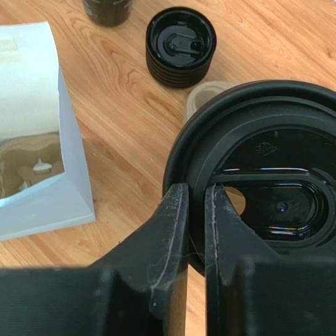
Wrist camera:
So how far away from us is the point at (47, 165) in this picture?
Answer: 0.525 m or so.
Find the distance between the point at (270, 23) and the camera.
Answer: 0.617 m, roughly.
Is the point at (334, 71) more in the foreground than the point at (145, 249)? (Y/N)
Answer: N.
